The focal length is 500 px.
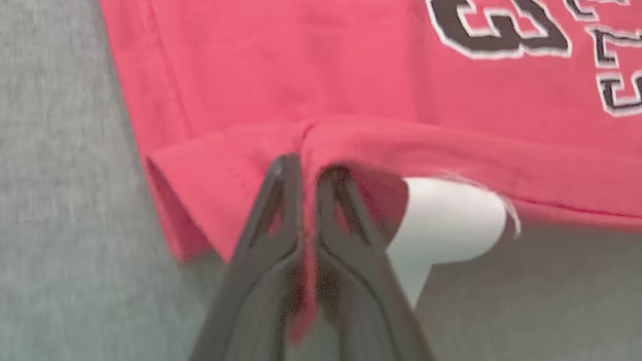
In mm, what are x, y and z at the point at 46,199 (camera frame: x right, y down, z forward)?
(-71, 5, 129)

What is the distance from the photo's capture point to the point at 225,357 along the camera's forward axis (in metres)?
0.064

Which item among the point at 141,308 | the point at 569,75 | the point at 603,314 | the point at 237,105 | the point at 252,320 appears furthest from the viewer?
the point at 569,75

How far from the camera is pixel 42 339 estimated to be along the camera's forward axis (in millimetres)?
118

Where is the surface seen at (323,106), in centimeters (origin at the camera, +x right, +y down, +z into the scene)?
(0.1, -2.5, 17.0)

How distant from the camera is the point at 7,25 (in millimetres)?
142

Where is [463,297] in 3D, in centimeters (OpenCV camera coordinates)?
(4.6, 3.8, 16.9)

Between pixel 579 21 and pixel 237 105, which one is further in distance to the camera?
pixel 579 21

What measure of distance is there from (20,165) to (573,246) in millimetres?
190

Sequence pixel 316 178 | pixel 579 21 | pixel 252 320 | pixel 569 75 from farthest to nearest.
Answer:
pixel 579 21, pixel 569 75, pixel 316 178, pixel 252 320

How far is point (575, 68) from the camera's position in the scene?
244mm

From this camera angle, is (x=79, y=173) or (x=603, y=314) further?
(x=603, y=314)

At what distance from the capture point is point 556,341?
7.03 inches

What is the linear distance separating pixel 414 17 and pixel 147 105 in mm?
120

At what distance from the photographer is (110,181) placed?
137 millimetres

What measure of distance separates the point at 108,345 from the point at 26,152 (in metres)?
0.055

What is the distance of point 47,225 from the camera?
0.126 m

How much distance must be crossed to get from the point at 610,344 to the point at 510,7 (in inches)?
6.17

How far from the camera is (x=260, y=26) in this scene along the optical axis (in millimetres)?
177

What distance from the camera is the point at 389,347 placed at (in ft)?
0.219

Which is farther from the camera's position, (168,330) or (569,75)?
(569,75)

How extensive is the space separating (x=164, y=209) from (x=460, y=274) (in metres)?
0.098

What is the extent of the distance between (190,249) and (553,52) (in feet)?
0.652
